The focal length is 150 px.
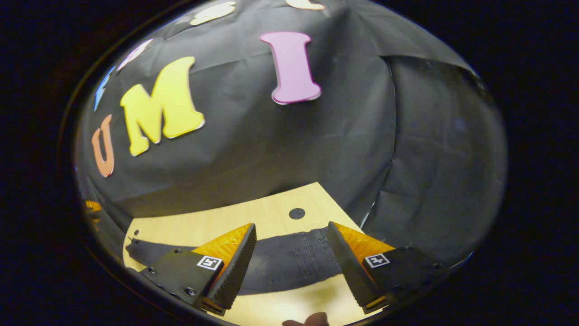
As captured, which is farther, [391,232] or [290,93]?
[391,232]

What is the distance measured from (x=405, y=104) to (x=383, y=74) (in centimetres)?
16.8

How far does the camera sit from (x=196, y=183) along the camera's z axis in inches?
16.41

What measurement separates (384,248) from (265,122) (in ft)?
1.348

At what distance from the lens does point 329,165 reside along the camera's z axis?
0.550 m

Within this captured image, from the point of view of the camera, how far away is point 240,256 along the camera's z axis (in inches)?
3.26

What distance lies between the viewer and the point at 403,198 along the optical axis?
56.7cm

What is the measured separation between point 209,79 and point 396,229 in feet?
3.872

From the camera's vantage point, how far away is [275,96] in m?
0.364

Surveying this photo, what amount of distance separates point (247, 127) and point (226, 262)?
0.380 metres

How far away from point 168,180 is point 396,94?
0.978 metres

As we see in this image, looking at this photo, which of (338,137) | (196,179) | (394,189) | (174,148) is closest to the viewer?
(174,148)

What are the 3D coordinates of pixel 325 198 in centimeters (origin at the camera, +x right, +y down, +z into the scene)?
(12.1, 12.7, 48.6)

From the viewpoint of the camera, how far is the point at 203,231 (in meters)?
0.392

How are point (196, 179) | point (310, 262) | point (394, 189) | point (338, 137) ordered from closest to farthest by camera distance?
1. point (310, 262)
2. point (196, 179)
3. point (338, 137)
4. point (394, 189)

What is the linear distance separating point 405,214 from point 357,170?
1.476ft

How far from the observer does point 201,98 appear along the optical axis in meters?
0.301

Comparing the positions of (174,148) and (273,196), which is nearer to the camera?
(174,148)

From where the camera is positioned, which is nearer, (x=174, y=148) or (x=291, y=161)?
(x=174, y=148)

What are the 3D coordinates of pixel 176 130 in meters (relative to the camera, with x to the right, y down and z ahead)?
(-0.337, -0.122, 0.313)

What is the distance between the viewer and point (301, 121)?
16.84 inches

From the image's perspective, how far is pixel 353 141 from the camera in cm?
51.0

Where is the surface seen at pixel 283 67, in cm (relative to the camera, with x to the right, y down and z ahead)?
(-2.0, -32.8, 32.6)
